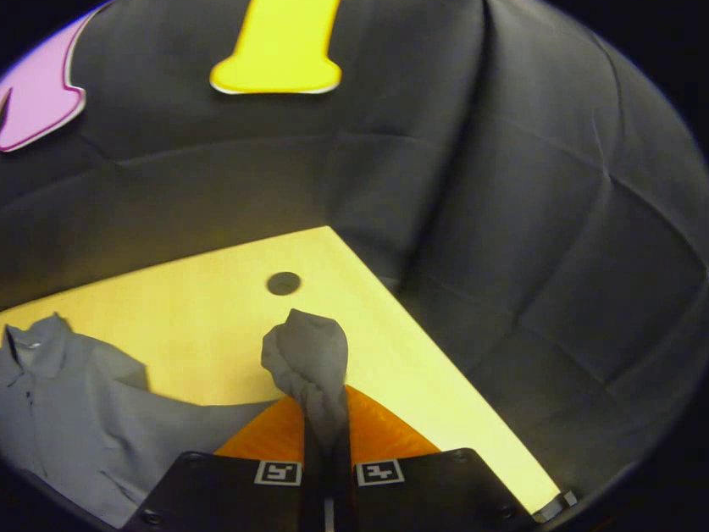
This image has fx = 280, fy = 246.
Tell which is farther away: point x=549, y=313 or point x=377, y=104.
point x=549, y=313
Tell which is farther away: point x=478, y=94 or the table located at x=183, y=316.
point x=478, y=94
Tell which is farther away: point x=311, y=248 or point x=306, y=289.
point x=311, y=248
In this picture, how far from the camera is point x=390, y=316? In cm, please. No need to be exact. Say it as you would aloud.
thirty-four centimetres
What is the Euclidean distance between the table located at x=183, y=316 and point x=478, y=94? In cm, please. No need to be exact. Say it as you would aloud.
sixty-eight centimetres
